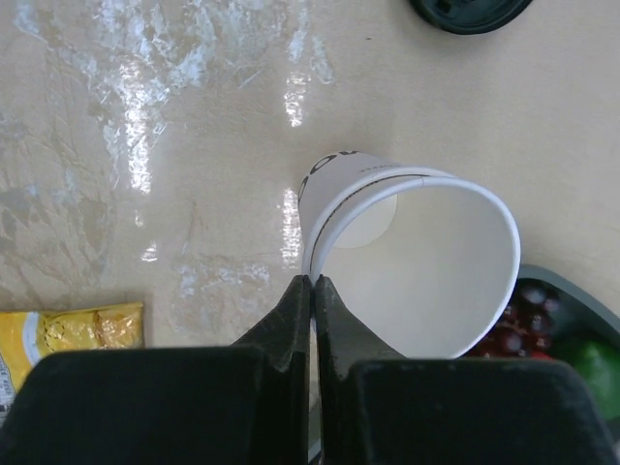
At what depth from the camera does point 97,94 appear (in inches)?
10.01

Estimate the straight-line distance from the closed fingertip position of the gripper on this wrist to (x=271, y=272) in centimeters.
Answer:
17.1

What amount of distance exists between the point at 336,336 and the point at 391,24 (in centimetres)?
25.0

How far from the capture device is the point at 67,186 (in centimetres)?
27.2

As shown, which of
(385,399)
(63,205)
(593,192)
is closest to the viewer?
(385,399)

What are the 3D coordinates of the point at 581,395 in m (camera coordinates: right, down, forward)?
(0.023, 0.013, 0.032)

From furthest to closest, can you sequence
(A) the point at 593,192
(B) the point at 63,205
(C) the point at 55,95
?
(A) the point at 593,192, (B) the point at 63,205, (C) the point at 55,95

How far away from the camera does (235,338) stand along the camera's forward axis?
0.334 metres

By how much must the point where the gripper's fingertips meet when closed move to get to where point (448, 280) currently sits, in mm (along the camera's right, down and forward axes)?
(64, 2, 32)

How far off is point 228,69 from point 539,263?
312mm

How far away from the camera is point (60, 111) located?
255 millimetres

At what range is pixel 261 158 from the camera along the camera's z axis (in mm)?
283

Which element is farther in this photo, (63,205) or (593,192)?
(593,192)

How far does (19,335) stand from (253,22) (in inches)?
11.16

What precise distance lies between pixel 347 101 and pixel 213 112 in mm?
96

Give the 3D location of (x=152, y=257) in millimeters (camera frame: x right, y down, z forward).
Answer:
(-130, 15, 298)

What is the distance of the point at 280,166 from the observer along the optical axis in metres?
0.287

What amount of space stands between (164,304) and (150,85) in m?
0.169

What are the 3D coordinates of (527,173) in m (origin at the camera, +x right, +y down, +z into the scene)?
(0.175, -0.054, 0.315)

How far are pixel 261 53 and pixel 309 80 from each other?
37 mm

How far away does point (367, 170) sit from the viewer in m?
0.163

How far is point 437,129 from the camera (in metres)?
0.292

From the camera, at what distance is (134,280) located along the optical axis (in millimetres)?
303

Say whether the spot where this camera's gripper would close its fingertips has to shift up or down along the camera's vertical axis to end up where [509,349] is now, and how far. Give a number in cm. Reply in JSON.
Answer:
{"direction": "down", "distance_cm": 6.8}

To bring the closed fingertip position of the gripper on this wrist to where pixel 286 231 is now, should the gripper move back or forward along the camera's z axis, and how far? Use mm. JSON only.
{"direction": "forward", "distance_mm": 156}

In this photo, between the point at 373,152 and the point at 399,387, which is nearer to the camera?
the point at 399,387

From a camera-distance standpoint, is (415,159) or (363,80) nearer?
(363,80)
